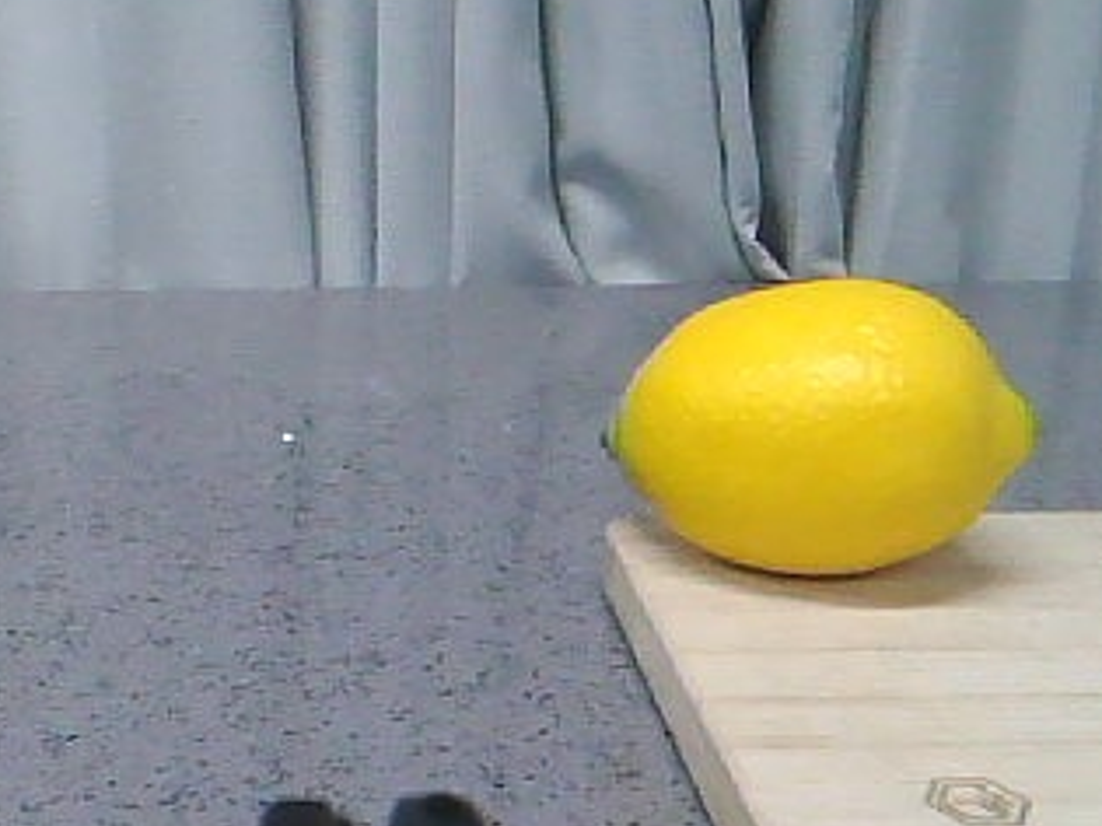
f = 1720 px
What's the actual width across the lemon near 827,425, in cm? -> 7.4
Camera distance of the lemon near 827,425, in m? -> 0.362
